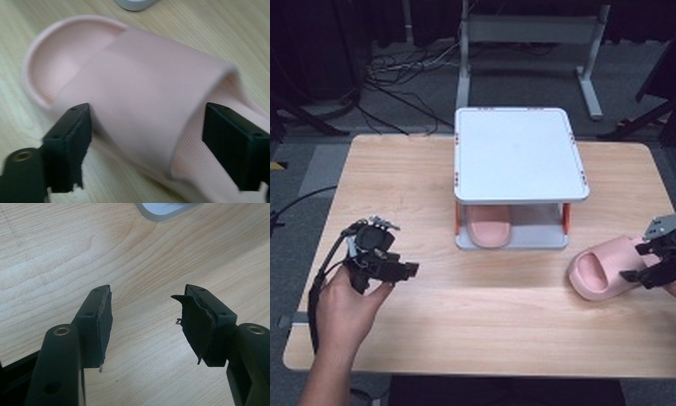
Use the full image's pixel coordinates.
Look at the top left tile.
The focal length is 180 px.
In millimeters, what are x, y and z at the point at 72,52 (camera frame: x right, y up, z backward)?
(-59, 47, -174)

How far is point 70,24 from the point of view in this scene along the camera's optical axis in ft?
0.577

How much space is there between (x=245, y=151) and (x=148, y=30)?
153 mm

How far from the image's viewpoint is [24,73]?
16.1 cm

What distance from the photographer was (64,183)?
6.6 centimetres

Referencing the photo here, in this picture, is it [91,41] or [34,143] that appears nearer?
[34,143]

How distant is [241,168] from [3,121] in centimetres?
17.8

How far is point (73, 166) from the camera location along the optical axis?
0.069 metres

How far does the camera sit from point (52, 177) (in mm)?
65

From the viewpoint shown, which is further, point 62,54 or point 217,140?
point 62,54

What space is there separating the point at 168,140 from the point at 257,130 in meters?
0.040

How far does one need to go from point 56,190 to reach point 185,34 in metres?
0.179

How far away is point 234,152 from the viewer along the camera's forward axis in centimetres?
7.5

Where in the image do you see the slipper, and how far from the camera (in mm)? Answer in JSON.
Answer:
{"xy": [138, 80], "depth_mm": 114}

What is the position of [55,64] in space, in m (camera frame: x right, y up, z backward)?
(-0.075, 0.034, -0.169)

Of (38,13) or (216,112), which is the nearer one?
(216,112)

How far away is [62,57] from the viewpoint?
0.563ft

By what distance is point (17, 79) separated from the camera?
16.6 cm
